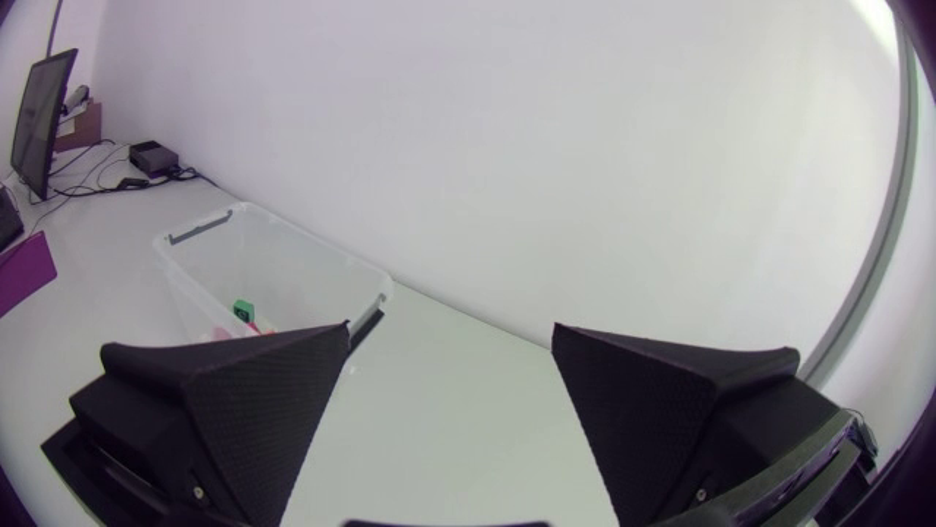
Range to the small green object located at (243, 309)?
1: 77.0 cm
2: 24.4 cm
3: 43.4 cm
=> 3: 43.4 cm
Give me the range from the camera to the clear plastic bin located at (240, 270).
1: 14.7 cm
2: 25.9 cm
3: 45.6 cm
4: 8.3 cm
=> 3: 45.6 cm
